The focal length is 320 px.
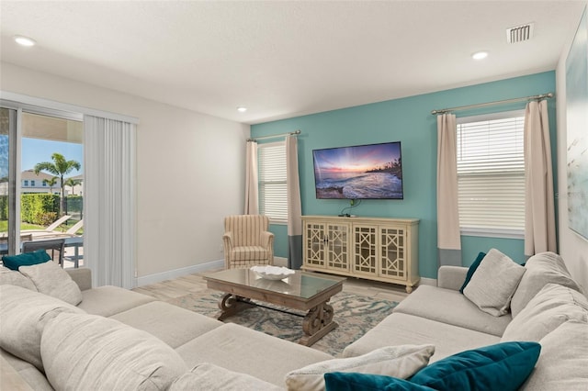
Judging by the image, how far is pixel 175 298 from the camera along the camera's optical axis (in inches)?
146

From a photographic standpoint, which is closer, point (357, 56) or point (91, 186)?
point (357, 56)

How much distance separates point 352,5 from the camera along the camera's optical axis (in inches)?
87.0

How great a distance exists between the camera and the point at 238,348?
5.28 ft

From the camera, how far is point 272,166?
224 inches

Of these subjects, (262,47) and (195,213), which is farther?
(195,213)

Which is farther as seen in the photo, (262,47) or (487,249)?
(487,249)

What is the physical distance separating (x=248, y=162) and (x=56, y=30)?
338cm

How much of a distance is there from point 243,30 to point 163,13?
60cm

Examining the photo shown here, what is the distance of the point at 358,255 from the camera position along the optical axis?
4301 mm

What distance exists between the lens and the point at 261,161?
5840mm

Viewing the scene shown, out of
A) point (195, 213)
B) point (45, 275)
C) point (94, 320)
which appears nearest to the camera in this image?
point (94, 320)

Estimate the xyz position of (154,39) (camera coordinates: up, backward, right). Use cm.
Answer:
(132, -269, -118)

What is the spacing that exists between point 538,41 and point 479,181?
5.21 feet

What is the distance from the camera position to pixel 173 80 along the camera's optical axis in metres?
3.63

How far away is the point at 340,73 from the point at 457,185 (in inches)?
76.3

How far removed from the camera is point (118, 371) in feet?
2.59

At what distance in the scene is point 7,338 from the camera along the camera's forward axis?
1.13 m

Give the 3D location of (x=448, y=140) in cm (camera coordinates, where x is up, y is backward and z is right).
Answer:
(66, -385, 188)

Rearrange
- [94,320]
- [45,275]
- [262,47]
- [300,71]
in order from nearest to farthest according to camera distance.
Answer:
[94,320]
[45,275]
[262,47]
[300,71]

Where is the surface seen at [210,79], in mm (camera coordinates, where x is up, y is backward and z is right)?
(1322, -3611, -946)

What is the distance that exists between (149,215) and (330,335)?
3005mm

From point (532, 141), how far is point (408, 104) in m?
1.50
